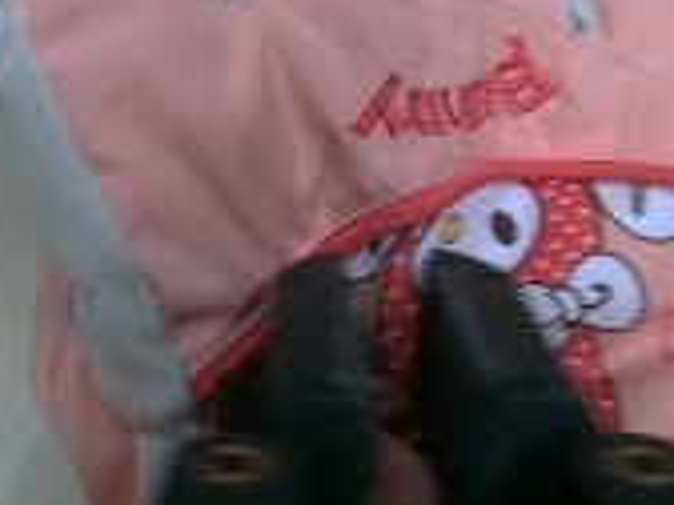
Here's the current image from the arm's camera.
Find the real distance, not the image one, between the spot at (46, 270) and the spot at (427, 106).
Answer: Roughly 67 mm.
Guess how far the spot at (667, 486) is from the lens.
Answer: Roughly 68 mm.
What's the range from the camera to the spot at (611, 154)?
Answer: Roughly 104 mm.
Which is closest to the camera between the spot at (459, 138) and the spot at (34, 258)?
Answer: The spot at (459, 138).
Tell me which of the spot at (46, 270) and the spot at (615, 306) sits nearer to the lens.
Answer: The spot at (615, 306).
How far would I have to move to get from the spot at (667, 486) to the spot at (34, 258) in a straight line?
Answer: Roughly 101 mm.
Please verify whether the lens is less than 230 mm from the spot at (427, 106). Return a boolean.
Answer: True
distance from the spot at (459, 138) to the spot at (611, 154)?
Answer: Roughly 18 mm.
